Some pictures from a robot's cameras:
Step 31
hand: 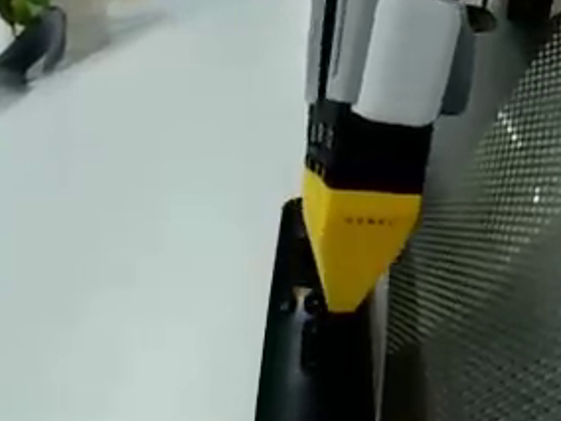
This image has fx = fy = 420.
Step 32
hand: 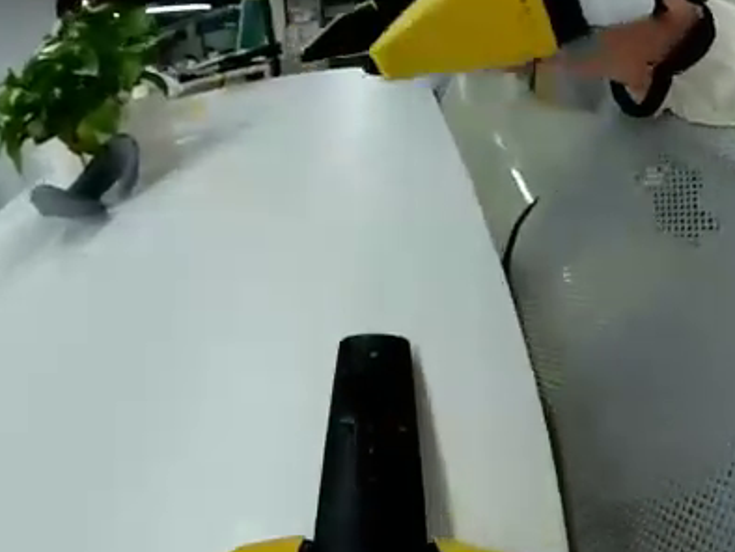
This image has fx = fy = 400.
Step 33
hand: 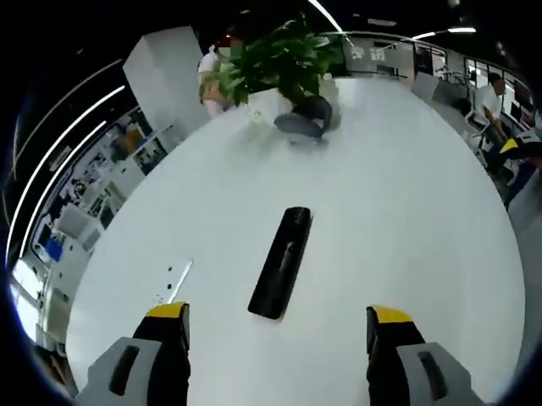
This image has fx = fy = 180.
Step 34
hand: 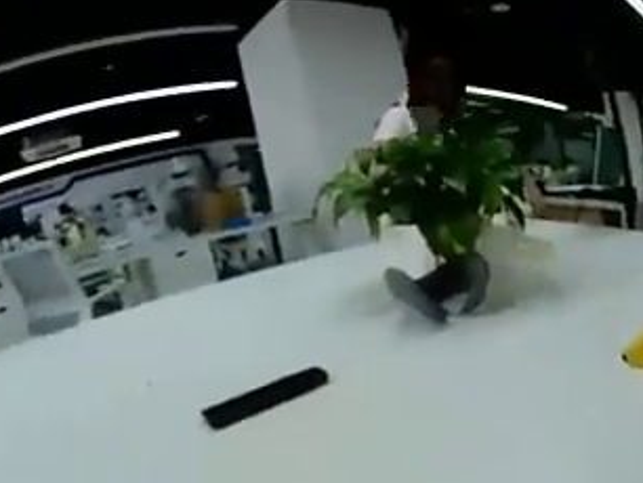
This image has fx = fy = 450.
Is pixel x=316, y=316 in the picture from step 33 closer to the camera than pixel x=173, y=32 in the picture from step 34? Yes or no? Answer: yes
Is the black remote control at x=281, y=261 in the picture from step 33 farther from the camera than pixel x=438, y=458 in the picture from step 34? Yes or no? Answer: no
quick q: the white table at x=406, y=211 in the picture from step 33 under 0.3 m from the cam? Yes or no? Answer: yes
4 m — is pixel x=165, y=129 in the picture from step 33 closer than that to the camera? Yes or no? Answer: yes
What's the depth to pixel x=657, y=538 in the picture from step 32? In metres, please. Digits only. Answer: 0.10
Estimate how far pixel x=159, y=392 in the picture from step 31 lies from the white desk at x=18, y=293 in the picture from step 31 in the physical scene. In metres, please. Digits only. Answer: 0.10
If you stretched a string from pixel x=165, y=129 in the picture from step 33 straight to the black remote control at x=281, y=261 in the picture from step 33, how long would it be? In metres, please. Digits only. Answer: 2.91
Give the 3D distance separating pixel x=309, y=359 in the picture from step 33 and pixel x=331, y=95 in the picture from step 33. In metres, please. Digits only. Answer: 0.56
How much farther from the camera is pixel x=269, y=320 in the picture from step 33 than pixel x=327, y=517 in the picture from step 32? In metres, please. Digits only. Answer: 0.07
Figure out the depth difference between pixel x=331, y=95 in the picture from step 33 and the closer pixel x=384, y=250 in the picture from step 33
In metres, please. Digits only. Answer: 0.21
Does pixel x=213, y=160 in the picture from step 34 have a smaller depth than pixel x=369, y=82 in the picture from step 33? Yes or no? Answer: no
